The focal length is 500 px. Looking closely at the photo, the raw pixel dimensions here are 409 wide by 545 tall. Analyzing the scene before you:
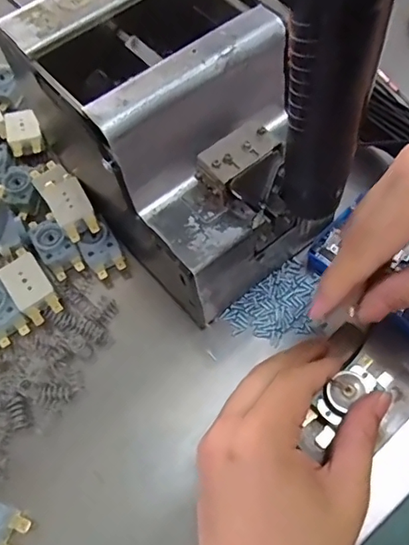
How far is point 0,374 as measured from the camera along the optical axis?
344 mm

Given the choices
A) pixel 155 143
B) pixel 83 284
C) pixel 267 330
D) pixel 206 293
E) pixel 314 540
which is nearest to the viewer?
pixel 314 540

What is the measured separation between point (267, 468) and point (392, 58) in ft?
1.49

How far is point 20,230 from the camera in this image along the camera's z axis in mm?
378

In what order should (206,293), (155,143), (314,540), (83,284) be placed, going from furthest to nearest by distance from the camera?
1. (83,284)
2. (206,293)
3. (155,143)
4. (314,540)

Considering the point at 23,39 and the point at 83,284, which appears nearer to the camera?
the point at 23,39

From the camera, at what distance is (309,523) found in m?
0.23

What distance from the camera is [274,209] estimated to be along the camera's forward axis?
30.2 cm

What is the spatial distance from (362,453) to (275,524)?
0.06m

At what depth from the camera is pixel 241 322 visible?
1.136 ft

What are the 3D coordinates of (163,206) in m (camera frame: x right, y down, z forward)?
(-0.025, -0.039, 0.301)

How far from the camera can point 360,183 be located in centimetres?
41.2

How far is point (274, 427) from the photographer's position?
0.780 ft

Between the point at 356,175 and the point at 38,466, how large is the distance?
31.8cm

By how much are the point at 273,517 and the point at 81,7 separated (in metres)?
0.29

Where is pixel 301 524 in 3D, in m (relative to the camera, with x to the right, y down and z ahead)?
(0.044, 0.115, 0.229)

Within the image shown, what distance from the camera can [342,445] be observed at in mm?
254

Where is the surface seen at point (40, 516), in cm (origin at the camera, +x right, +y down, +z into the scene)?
(-9.7, 14.4, 30.1)

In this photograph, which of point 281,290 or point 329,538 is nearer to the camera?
point 329,538

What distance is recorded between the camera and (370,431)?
0.26 metres

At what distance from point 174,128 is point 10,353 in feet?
0.63

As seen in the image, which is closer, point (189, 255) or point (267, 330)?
point (189, 255)
